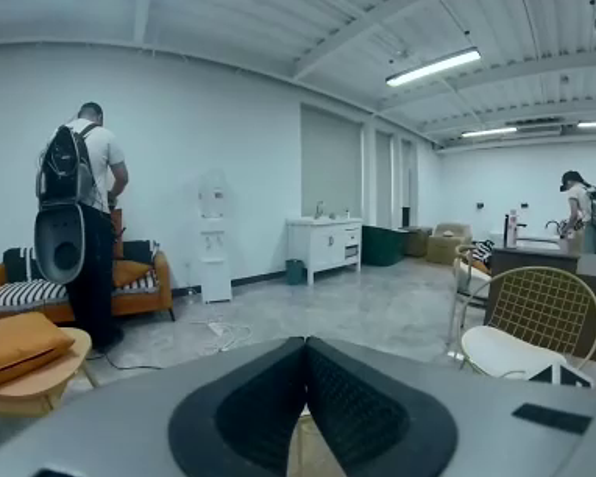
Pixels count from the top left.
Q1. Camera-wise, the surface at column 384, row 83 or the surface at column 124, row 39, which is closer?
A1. surface at column 124, row 39

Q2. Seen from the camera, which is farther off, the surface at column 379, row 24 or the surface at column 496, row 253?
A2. surface at column 379, row 24

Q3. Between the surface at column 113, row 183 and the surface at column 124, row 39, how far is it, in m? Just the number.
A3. 1.51

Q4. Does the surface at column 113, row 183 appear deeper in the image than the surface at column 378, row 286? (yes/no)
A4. no

